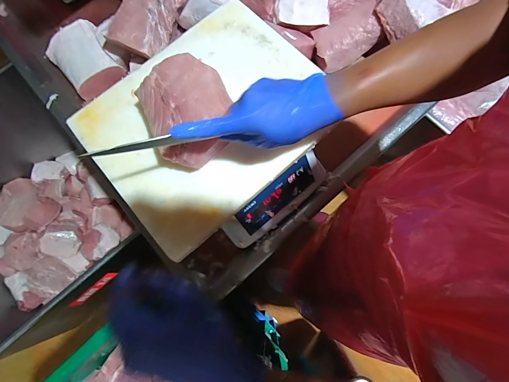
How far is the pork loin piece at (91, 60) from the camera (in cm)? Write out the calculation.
Edges: (61, 28), (106, 90)
True size ≈ 18.2 cm
Apparent size = √((106 - 61)² + (90 - 28)²) = 77 px
Focal length ≈ 280 px
Depth = focal length × true size / apparent size = 280 × 18.2 / 77 = 66.2 cm
